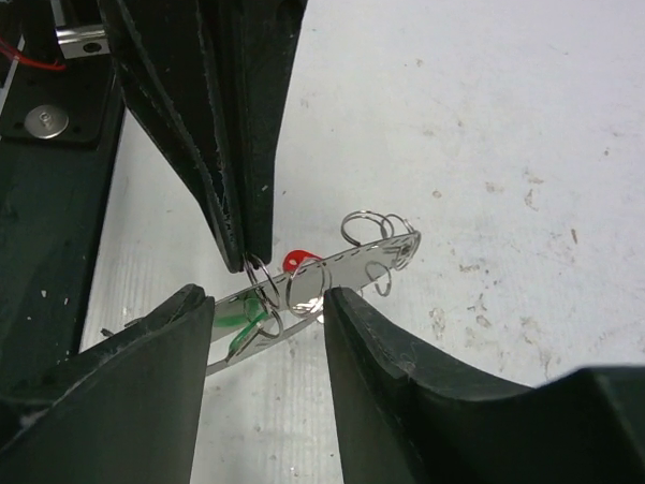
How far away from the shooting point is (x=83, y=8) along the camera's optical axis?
147 mm

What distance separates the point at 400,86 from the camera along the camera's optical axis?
40.7cm

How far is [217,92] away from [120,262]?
0.205 m

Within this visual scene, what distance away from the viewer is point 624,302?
1.170 feet

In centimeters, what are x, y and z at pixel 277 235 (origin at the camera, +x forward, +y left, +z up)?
(32.3, 3.2, 0.5)

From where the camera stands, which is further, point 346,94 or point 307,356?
point 346,94

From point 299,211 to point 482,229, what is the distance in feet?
0.450

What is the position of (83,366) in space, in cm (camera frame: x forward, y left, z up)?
(7.9, 4.3, -2.2)

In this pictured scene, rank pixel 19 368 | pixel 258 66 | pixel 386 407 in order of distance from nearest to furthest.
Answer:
pixel 386 407, pixel 258 66, pixel 19 368

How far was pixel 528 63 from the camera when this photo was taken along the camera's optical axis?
451 mm

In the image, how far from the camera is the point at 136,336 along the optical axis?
0.317ft

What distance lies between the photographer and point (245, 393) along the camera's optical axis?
273 millimetres

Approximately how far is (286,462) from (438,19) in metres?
0.410

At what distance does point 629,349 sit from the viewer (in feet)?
1.117

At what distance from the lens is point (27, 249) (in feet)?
0.917

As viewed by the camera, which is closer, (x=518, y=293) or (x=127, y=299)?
(x=127, y=299)

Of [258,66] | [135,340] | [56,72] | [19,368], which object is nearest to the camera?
[135,340]

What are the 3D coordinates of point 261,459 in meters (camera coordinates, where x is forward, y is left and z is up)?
(0.260, 0.035, -0.123)

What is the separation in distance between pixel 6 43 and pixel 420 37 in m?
0.351

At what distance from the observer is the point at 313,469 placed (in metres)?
0.264

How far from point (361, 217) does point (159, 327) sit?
0.828 feet

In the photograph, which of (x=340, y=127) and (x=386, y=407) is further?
(x=340, y=127)

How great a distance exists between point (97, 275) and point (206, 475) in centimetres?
13.8
